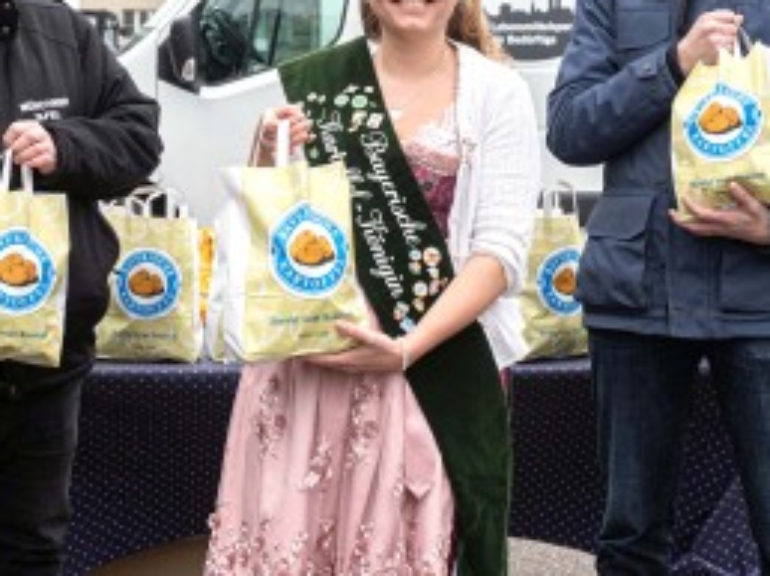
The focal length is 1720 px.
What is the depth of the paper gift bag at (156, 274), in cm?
397.3
